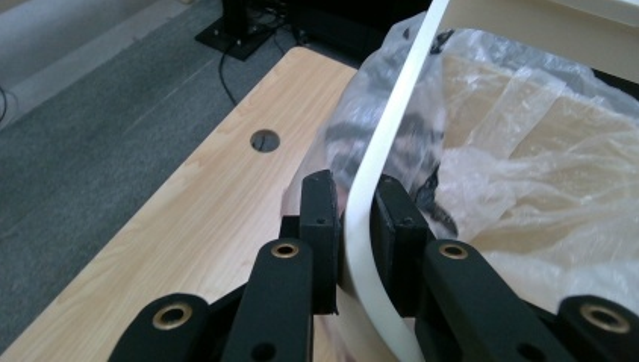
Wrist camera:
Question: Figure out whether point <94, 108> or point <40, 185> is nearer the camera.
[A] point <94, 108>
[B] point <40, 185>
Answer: B

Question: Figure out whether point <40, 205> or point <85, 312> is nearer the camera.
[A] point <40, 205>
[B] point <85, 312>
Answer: B

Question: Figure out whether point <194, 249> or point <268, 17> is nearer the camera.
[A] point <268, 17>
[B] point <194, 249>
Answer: B

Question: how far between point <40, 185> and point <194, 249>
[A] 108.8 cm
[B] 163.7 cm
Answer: A

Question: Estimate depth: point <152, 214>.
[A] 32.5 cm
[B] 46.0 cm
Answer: B

